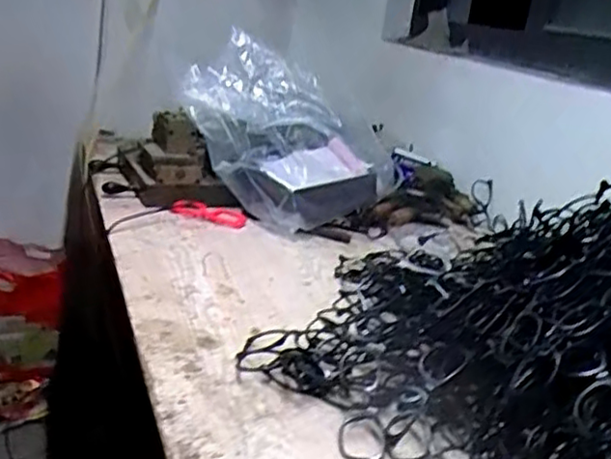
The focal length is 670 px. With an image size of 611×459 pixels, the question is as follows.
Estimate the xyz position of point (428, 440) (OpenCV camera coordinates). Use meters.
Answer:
(0.147, 0.252, 0.801)

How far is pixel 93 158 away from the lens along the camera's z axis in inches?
64.25

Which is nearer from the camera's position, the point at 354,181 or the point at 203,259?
the point at 203,259

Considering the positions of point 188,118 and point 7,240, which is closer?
point 188,118

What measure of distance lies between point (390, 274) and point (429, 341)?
0.234 metres

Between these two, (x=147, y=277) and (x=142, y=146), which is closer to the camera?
(x=147, y=277)

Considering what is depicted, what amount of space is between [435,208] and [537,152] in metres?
0.500

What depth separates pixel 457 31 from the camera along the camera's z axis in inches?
75.95

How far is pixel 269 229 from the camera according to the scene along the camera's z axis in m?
1.493

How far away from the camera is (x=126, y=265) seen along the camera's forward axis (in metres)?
1.160

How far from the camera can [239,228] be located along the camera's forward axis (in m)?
1.465

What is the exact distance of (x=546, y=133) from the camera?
6.092 feet

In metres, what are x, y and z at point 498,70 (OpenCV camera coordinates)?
(0.514, -0.424, 1.786)

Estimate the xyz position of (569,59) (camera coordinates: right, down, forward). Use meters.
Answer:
(0.662, -0.427, 1.687)

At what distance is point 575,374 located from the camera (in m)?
0.689

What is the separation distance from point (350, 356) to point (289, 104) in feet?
2.241

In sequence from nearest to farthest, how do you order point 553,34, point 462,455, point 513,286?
point 462,455, point 513,286, point 553,34

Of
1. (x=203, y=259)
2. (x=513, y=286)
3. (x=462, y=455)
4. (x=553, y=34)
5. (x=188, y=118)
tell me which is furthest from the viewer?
(x=553, y=34)

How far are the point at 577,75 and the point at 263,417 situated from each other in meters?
1.316

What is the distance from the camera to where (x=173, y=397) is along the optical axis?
828 mm

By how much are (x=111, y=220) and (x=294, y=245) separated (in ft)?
1.243

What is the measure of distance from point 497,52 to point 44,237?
1.378 meters

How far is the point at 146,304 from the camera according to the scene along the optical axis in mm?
1057
